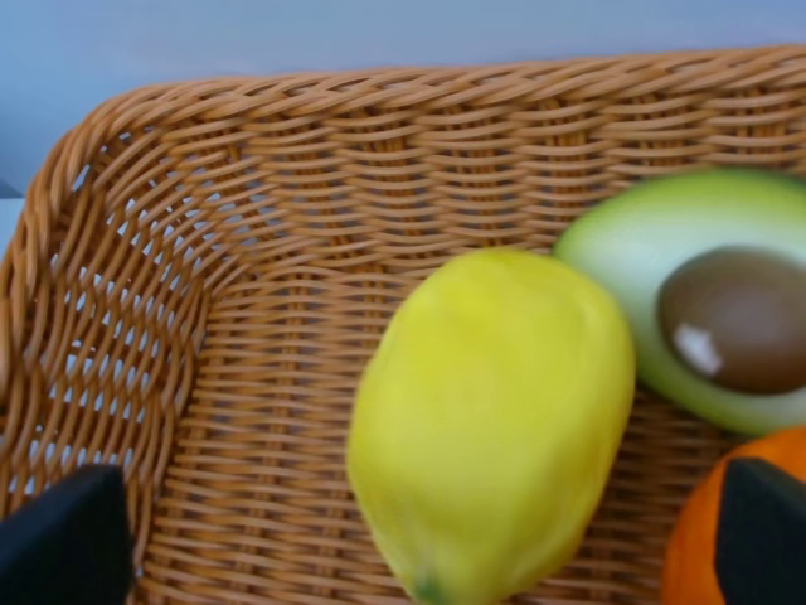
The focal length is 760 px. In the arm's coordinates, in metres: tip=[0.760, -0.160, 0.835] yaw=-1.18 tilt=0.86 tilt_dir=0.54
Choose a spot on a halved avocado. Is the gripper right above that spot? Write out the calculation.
Halved avocado: pixel (705, 303)
Where the gripper would land: (453, 537)
Error right in the picture ≈ 0.056 m
Error up in the picture ≈ 0.050 m
Picture right, in the arm's axes = (cos(yaw), sin(yaw)) = (cos(-1.18), sin(-1.18)) = (0.381, -0.925)
Picture up, in the arm's axes = (-sin(yaw), cos(yaw)) = (0.925, 0.381)
Move = error right × picture right + error up × picture up = 0.056 × (0.381, -0.925) + 0.050 × (0.925, 0.381) = (0.068, -0.033) m
Target = tip + move = (0.760, -0.160) + (0.068, -0.033) = (0.828, -0.193) m
Length of the move = √(0.068² + (-0.033)²) = 0.076 m
Lined up (within 0.02 m)? 0.076 ≥ 0.02, so no
